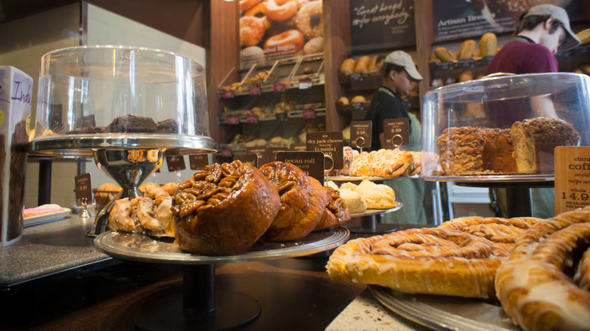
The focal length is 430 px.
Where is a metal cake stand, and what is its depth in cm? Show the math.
Location: (121, 158)
Edges: (27, 152), (215, 150)
Span in the image = sqrt((215 - 27)^2 + (152 - 150)^2) = 188 px
True span: about 35.4 cm
Distance from the camera = focal length * true span / span in the image = 430 * 35.4 / 188 = 81.0 cm
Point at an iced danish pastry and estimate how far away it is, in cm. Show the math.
Location: (421, 261)
Edges: (329, 260), (500, 263)
Span in the image = sqrt((500 - 329)^2 + (263 - 260)^2) = 171 px
True span: about 17.5 cm
Distance from the camera = focal length * true span / span in the image = 430 * 17.5 / 171 = 44.0 cm
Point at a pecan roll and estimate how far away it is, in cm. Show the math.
Location: (224, 208)
Edges: (176, 230), (274, 186)
Span in the image = sqrt((274 - 176)^2 + (230 - 186)^2) = 107 px
True span: about 12.4 cm
Distance from the camera = focal length * true span / span in the image = 430 * 12.4 / 107 = 49.8 cm
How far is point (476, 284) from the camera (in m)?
0.407
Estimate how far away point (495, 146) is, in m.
0.923
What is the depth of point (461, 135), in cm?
95.5
